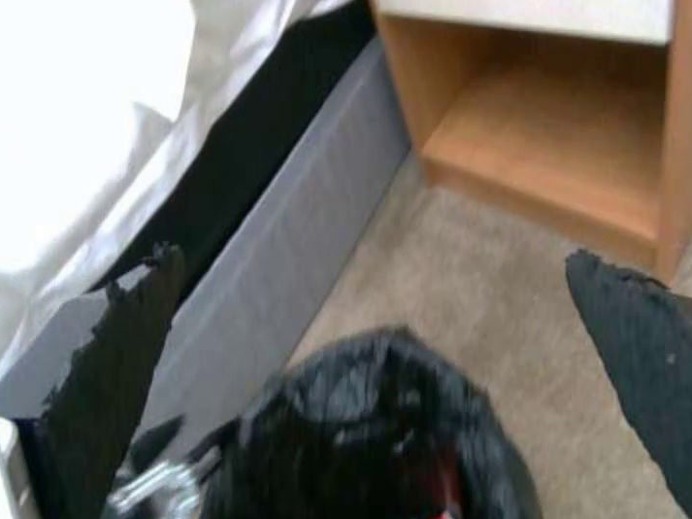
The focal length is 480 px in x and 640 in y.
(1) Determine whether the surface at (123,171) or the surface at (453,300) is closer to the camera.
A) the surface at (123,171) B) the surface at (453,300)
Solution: A)
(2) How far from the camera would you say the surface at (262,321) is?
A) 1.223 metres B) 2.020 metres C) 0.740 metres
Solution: C)
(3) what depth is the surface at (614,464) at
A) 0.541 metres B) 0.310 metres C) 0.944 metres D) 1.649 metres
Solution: A)
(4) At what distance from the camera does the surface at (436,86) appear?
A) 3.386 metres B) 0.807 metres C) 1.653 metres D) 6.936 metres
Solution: B)
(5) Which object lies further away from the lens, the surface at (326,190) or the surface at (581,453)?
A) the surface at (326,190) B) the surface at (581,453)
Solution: A)
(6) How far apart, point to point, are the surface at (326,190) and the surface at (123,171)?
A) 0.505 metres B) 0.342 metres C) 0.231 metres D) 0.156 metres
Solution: B)
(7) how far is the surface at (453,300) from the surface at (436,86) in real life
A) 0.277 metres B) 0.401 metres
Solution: A)
